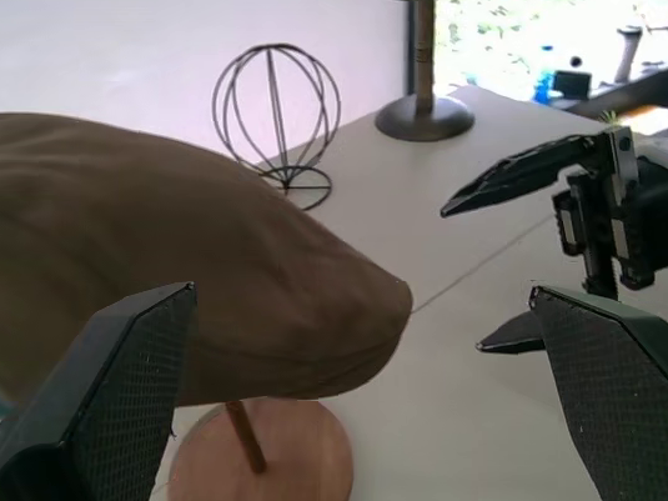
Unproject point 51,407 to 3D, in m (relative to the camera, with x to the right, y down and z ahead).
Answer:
(-0.036, 0.020, 0.060)

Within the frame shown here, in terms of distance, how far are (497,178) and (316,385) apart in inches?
5.13

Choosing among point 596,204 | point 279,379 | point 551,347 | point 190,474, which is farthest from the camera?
point 190,474

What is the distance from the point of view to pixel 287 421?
0.389m

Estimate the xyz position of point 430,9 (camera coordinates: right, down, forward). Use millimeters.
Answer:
(134, -339, 697)

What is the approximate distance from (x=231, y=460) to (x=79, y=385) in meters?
0.338

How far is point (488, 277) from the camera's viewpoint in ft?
1.691

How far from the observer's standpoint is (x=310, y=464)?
1.179ft

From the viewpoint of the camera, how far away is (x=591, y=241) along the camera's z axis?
0.248 m

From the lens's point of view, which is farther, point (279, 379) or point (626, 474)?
point (279, 379)

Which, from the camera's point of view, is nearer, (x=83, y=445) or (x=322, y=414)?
(x=83, y=445)

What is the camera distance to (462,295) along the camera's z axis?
1.637 ft

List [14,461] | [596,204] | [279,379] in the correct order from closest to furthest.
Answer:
[14,461], [279,379], [596,204]

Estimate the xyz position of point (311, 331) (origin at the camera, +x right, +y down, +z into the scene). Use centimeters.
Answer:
(-0.9, 3.1, 18.7)

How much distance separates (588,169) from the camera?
24.1 centimetres

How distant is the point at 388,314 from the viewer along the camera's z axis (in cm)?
21.2

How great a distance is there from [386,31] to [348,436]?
0.802 meters

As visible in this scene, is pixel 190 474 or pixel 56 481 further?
pixel 190 474

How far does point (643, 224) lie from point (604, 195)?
2.2cm

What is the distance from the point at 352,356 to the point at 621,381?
129 mm

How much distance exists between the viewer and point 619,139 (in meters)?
0.225

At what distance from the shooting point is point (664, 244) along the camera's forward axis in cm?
22.2

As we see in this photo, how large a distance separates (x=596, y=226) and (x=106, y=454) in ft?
0.803
